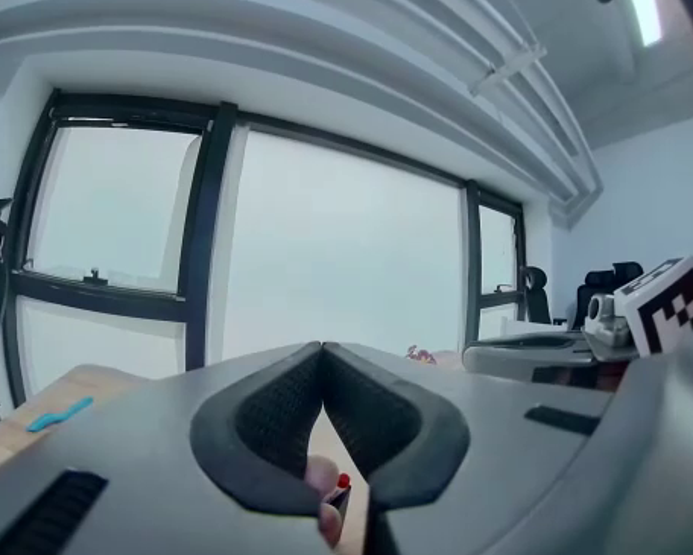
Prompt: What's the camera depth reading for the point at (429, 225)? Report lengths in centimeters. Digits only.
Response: 140

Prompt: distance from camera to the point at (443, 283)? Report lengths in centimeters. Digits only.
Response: 147

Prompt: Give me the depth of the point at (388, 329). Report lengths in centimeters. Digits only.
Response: 128

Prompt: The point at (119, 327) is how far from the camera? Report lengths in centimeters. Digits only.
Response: 66

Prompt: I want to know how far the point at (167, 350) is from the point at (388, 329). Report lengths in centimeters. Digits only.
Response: 107

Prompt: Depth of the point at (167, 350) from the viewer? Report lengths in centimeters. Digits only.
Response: 76

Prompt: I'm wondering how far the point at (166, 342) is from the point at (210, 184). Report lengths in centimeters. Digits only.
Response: 66

